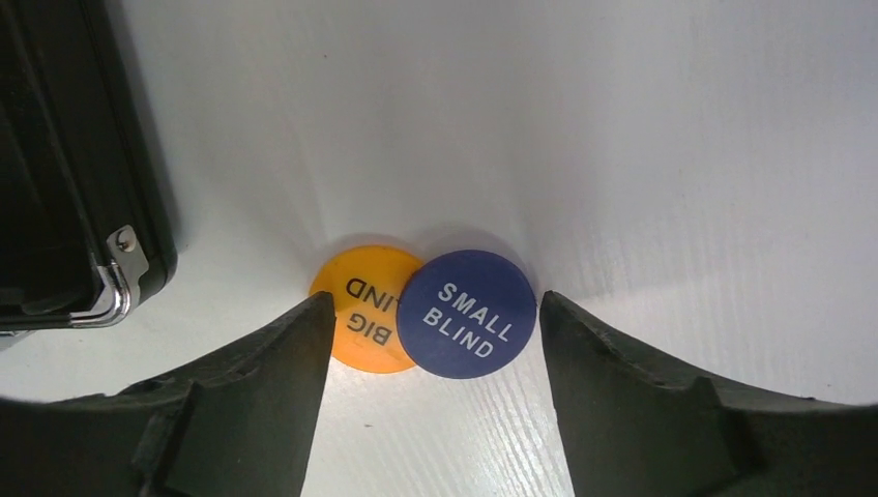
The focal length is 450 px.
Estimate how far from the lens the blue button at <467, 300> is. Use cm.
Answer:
14.5
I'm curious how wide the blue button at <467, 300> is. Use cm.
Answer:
4.7
